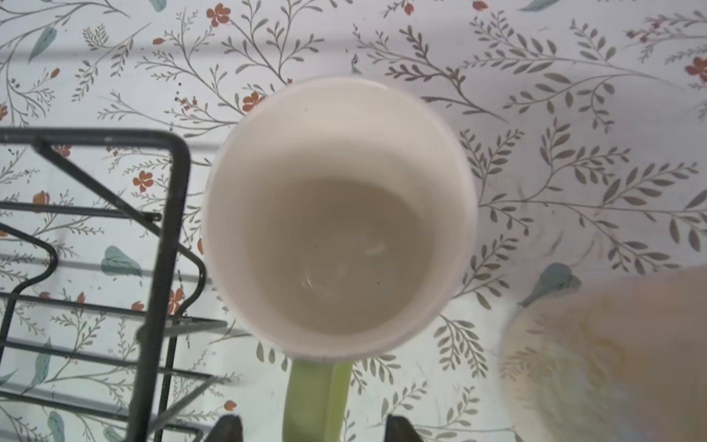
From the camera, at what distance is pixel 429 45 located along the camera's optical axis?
23.6 cm

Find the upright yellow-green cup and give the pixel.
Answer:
[338, 217]

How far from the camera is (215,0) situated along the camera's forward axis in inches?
10.13

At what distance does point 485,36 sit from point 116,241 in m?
0.270

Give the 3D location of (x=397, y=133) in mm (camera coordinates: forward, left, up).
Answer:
(121, -14, 27)

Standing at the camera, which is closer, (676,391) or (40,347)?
(676,391)

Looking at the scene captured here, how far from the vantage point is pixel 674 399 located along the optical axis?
8.3cm

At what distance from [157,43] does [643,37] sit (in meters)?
0.318

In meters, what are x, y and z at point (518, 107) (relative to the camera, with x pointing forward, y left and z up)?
(0.222, -0.096, 0.062)

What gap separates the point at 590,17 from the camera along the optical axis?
23.5 centimetres

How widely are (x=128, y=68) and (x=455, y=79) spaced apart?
0.234 metres

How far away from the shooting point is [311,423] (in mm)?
102

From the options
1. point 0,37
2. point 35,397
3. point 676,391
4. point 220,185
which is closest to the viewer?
point 676,391

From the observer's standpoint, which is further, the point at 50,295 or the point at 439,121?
the point at 50,295

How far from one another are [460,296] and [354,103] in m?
0.123

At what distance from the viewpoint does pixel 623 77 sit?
22.4 centimetres

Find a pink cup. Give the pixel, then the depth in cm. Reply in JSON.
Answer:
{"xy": [623, 394], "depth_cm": 9.7}

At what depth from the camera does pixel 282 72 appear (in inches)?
9.37

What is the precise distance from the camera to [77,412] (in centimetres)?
18.6
